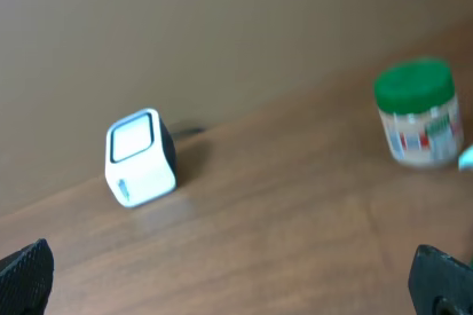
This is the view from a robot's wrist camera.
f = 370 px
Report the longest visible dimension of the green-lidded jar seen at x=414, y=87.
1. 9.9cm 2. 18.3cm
1
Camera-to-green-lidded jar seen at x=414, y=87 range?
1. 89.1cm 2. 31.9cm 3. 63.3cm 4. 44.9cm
2
